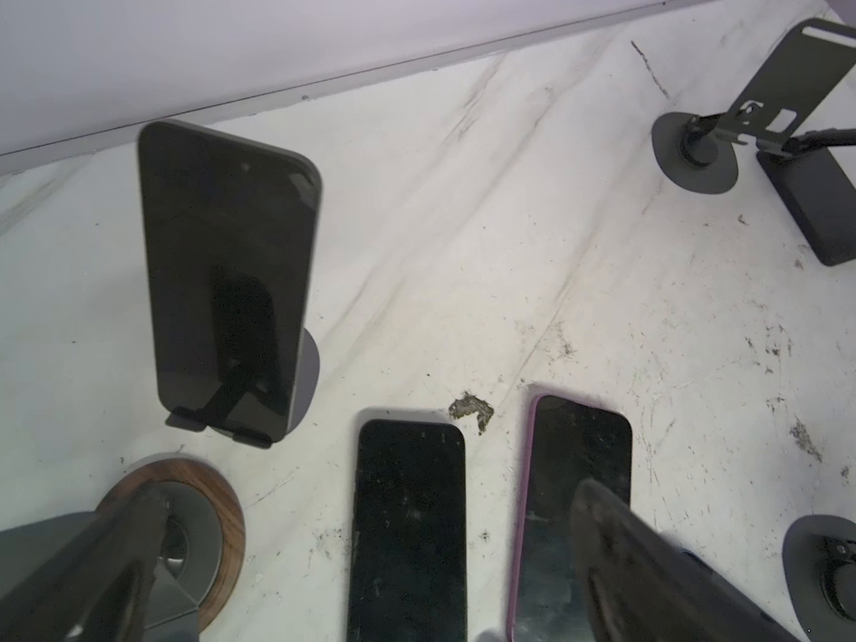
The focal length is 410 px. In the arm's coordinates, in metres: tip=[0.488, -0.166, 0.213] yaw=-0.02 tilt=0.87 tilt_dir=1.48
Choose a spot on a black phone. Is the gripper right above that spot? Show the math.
Black phone: at (231, 195)
Where the gripper would land: (345, 477)
Offset right in the picture ≈ -0.049 m
Offset up in the picture ≈ 0.096 m
Picture right, in the arm's axes = (cos(yaw), sin(yaw)) = (cos(-0.02), sin(-0.02)) = (1.000, -0.020)
Picture up, in the arm's axes = (-sin(yaw), cos(yaw)) = (0.020, 1.000)
Move = offset right × picture right + offset up × picture up = -0.049 × (1.000, -0.020) + 0.096 × (0.020, 1.000) = (-0.047, 0.097) m
Goal = tip + move = (0.488, -0.166) + (-0.047, 0.097) = (0.441, -0.069) m
Distance to move = √((-0.047)² + 0.097²) = 0.108 m
Lined up (within 0.02 m)? 0.108 ≥ 0.02, so no
